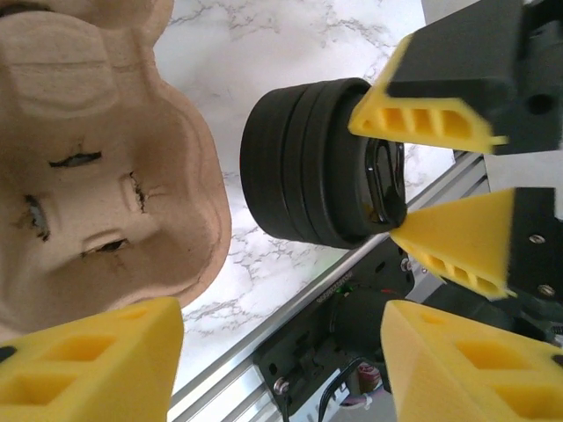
the point at (306, 204) distance from viewpoint:
0.162m.
range to the brown pulp carrier @ (106, 158):
0.168m.
range the point at (443, 56) to the brown pulp carrier @ (106, 158):
0.151m.
distance camera to the point at (443, 56):
0.105m.
